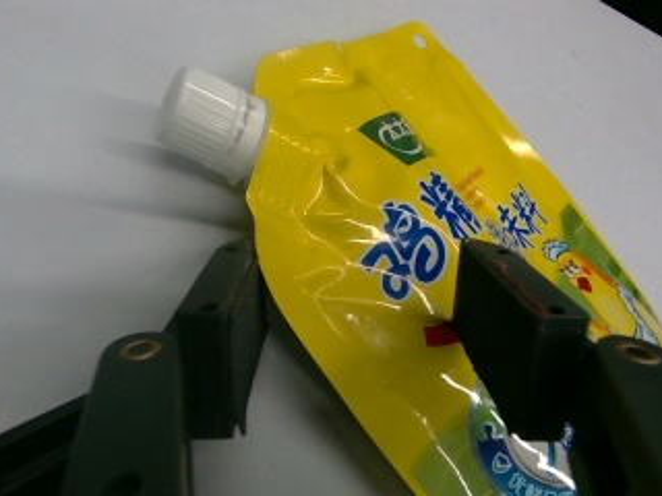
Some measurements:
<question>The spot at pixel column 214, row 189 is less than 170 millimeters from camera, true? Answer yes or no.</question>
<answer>yes</answer>
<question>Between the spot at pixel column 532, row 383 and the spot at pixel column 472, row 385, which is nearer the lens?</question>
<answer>spot at pixel column 532, row 383</answer>
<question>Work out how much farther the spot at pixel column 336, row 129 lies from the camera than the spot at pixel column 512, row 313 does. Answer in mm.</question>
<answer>51</answer>
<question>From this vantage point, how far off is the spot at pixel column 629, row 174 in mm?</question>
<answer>275</answer>
